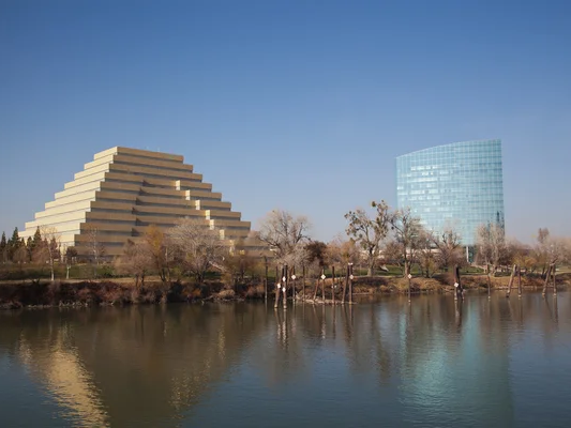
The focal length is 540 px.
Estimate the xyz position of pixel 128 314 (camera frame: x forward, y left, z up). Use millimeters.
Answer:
(54325, 15991, -10182)

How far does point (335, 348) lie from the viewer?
111 feet

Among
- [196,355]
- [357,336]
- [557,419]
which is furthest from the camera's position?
[357,336]

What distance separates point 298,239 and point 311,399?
175ft

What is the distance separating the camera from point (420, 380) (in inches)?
982

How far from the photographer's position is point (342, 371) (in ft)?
89.5

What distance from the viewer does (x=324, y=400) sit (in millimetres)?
22219

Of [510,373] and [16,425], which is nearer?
[16,425]

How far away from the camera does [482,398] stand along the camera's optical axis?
22.0 m

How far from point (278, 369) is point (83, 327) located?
22.9m

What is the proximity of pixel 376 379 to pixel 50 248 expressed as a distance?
64531mm

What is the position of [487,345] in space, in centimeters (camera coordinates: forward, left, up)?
(3354, -1268, -823)

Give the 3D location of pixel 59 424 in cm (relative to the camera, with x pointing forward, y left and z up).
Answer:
(1974, 834, -777)

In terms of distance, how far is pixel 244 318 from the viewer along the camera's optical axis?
50556 mm

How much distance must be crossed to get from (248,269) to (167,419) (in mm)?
57915

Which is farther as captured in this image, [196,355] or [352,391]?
[196,355]

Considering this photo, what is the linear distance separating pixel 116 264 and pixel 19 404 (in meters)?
51.6

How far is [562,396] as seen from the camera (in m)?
22.2

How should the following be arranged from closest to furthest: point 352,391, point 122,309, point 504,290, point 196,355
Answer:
point 352,391 < point 196,355 < point 122,309 < point 504,290

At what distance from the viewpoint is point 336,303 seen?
63035mm

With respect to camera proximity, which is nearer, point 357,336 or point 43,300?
point 357,336

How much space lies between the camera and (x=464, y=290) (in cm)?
7977

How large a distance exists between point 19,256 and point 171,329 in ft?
151
